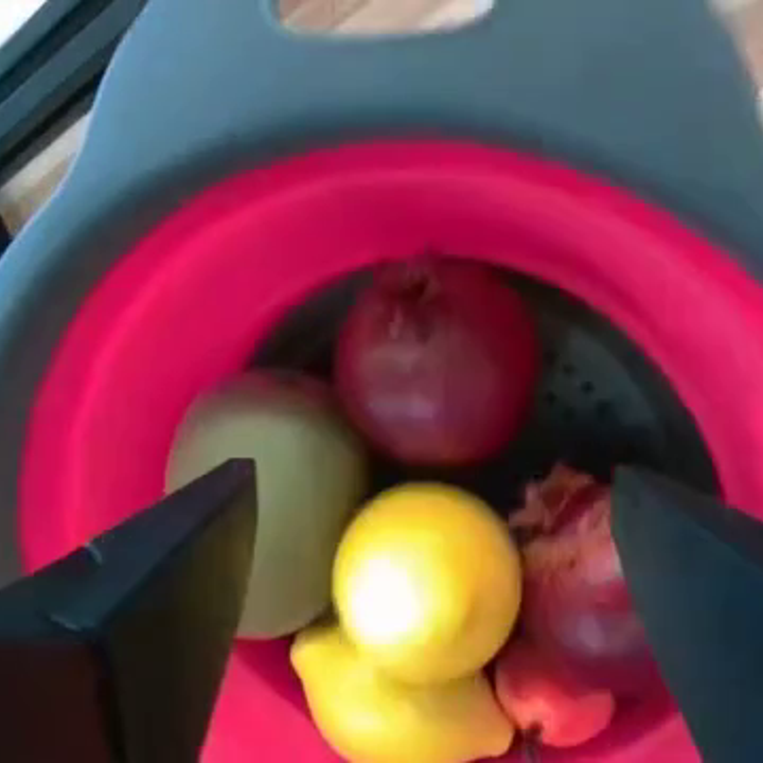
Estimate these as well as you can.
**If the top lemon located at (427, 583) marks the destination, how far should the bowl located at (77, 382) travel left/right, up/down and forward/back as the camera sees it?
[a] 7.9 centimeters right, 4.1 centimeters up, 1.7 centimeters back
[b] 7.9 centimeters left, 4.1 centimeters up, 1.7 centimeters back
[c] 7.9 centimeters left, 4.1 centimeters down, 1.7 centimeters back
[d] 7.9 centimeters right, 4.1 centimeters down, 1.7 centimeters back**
[d] 7.9 centimeters right, 4.1 centimeters down, 1.7 centimeters back

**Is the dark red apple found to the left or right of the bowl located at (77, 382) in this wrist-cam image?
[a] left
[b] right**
[b] right

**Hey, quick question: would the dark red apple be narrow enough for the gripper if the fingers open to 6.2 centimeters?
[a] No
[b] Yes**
[b] Yes

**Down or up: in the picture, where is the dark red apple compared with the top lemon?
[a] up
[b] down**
[a] up

